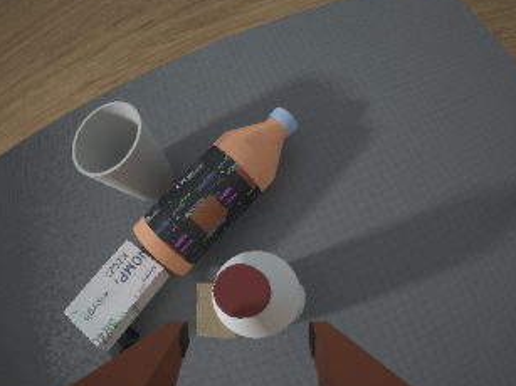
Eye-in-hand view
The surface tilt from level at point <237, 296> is 0°.
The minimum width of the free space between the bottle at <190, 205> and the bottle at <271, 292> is 44 mm.
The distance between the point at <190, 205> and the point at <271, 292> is 128 mm.
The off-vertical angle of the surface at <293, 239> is 90°.
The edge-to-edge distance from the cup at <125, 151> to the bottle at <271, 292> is 126 mm.
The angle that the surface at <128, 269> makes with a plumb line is 71°.
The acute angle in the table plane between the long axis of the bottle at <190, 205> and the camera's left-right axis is 46°.
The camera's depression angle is 68°.
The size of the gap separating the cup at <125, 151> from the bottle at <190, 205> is 22 mm.
